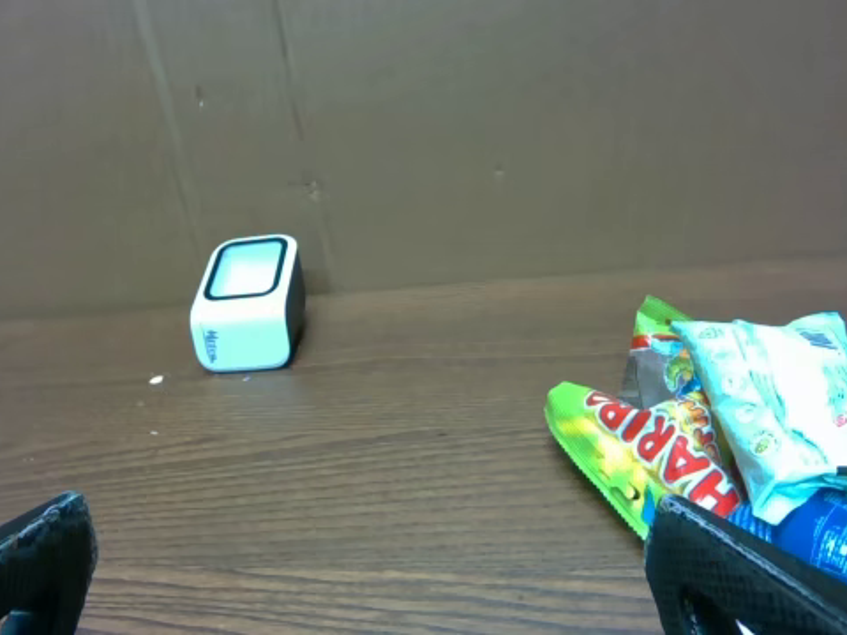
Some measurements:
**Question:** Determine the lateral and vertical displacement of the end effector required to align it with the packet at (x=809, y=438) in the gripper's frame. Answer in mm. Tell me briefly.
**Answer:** Go 188 mm to the right and 77 mm down.

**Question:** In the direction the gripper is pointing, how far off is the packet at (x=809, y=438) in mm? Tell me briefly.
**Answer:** Something like 128 mm.

